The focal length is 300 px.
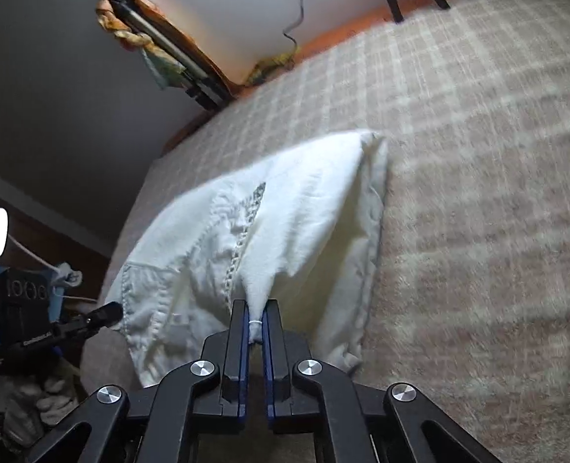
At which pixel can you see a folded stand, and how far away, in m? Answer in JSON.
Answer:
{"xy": [171, 46], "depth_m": 0.436}

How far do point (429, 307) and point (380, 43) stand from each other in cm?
31.7

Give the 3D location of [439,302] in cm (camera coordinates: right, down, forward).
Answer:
(8.6, 3.9, 14.9)

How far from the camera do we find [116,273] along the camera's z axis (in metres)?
0.532

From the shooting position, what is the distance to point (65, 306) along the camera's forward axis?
0.737m

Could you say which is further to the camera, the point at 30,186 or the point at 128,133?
the point at 30,186

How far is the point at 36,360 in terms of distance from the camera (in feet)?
0.710

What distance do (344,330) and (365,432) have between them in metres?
0.107

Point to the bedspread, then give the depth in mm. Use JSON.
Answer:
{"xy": [506, 198], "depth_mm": 148}

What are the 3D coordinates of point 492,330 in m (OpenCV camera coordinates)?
(0.107, 0.050, 0.121)

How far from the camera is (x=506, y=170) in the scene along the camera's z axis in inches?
6.07

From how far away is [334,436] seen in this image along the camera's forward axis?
5.5 cm

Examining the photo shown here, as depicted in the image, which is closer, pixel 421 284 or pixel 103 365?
pixel 421 284

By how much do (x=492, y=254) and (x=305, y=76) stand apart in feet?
1.147

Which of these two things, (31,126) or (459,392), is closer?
(459,392)

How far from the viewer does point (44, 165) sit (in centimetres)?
96.9

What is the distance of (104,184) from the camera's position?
105.0 cm

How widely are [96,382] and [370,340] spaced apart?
1.500ft

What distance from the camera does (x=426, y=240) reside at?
0.567ft
